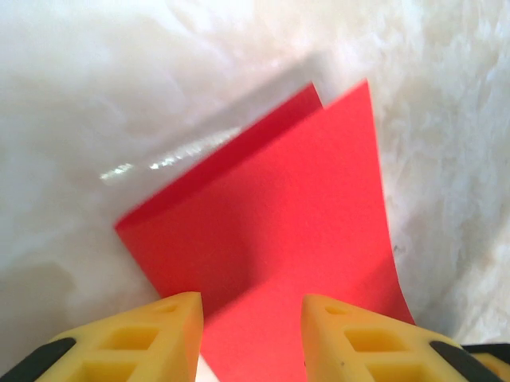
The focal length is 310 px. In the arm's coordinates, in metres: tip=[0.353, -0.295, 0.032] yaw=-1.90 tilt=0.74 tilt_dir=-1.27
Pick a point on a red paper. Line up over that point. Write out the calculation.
Red paper: pixel (276, 220)
Spot straight below the gripper: (224, 292)
Offset right in the image ~ 0.022 m
Offset up in the image ~ 0.023 m
Image right, in the arm's axes = (cos(yaw), sin(yaw)) = (cos(-1.90), sin(-1.90)) = (-0.323, -0.946)
Image up, in the arm's axes = (-sin(yaw), cos(yaw)) = (0.946, -0.323)
Move = offset right * image right + offset up * image up = 0.022 * (-0.323, -0.946) + 0.023 * (0.946, -0.323) = (0.015, -0.028) m
Goal = tip + move = (0.353, -0.295) + (0.015, -0.028) = (0.368, -0.323) m
Distance to move = sqrt(0.015**2 + (-0.028)**2) = 0.032 m
Lined up already (within 0.02 m)? 0.032 >= 0.02, so no
